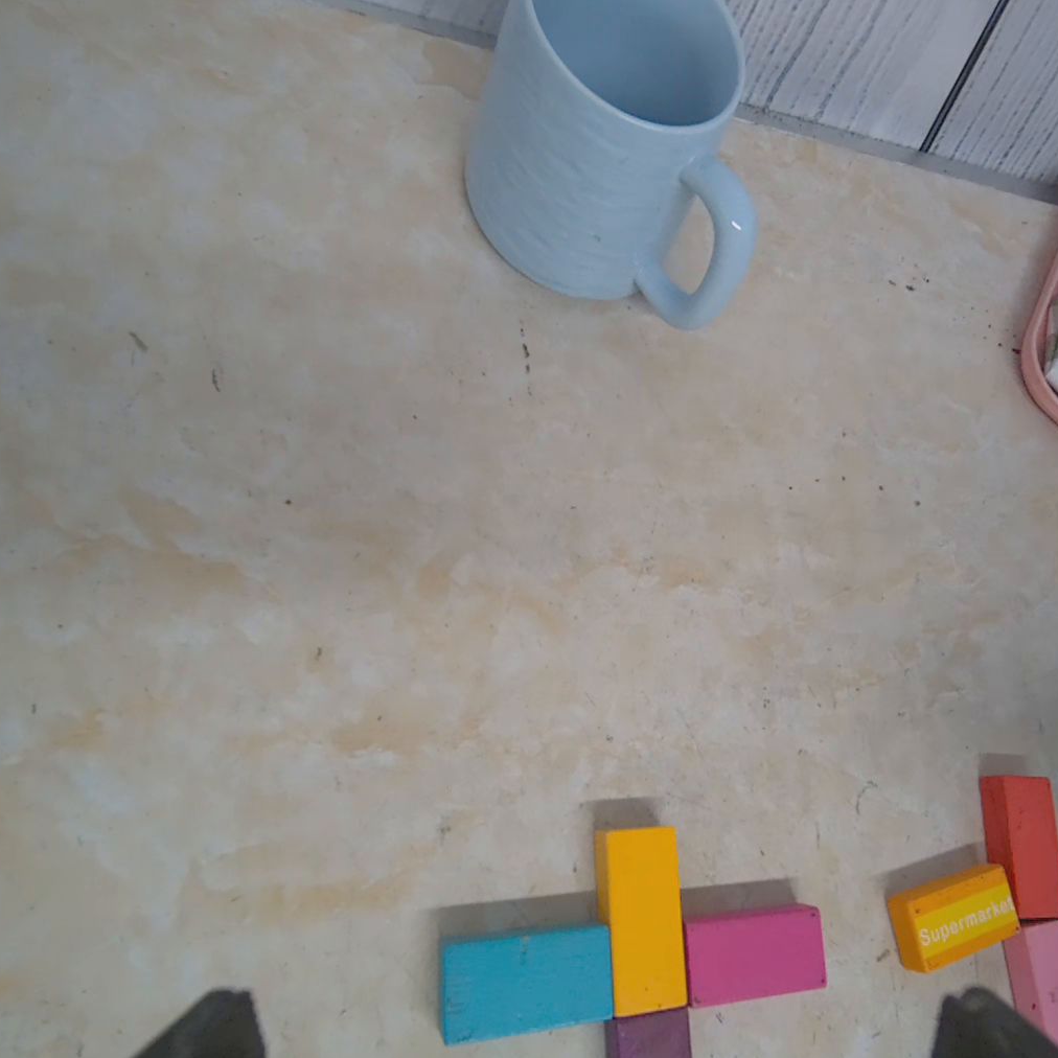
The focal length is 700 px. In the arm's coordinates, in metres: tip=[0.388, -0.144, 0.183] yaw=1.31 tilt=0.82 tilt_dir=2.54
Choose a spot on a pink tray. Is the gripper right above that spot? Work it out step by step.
Pink tray: pixel (1038, 385)
Where the gripper would land: (411, 894)
Offset right in the picture ≈ 0.336 m
Offset up in the picture ≈ 0.250 m
Picture right, in the arm's axes = (cos(yaw), sin(yaw)) = (cos(1.31), sin(1.31)) = (0.258, 0.966)
Picture up, in the arm's axes = (-sin(yaw), cos(yaw)) = (-0.966, 0.258)
Move = offset right * picture right + offset up * picture up = 0.336 * (0.258, 0.966) + 0.250 * (-0.966, 0.258) = (-0.155, 0.389) m
Target = tip + move = (0.388, -0.144) + (-0.155, 0.389) = (0.233, 0.245) m
Length of the move = sqrt((-0.155)^2 + 0.389^2) = 0.419 m
Lined up (within 0.02 m)? 0.419 >= 0.02, so no
